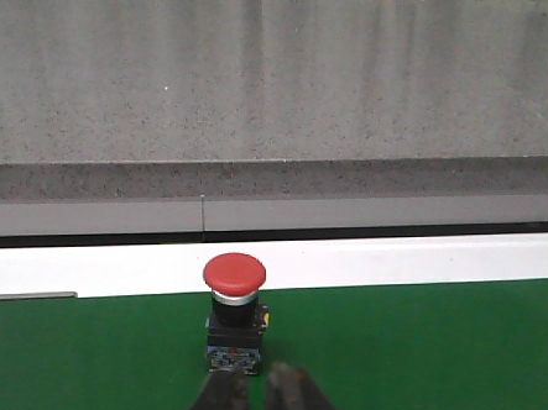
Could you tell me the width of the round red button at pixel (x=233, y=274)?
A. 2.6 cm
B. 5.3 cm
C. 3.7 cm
C. 3.7 cm
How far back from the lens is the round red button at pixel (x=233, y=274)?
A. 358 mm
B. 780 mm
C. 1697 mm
A. 358 mm
